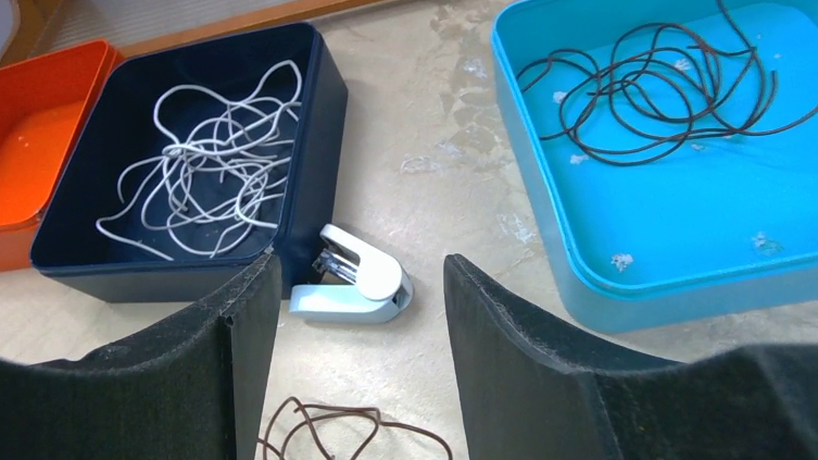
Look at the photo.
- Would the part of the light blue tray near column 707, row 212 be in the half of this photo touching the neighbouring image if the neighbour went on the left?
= no
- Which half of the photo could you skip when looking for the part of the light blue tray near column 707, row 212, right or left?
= left
